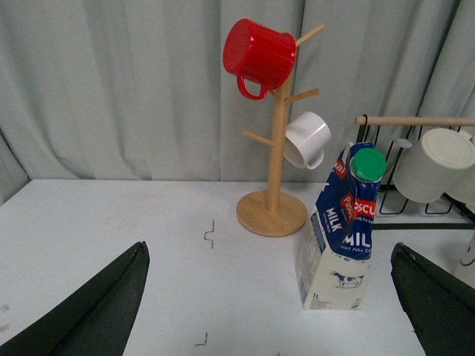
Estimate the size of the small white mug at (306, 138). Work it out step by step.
Physical span: about 9.0 cm
Endpoints: (296, 166), (315, 114)
Span in pixels = sqrt((315 - 296)^2 + (166 - 114)^2) = 55 px
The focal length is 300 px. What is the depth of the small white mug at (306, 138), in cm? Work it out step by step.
Depth = focal length * physical span / span in pixels = 300 * 9.0 / 55 = 49.1 cm
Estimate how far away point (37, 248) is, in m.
0.45
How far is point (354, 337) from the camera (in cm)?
33.9
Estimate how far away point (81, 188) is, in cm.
60.3
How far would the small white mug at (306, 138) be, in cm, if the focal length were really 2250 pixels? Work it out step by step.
Depth = focal length * physical span / span in pixels = 2250 * 9.0 / 55 = 368.2 cm
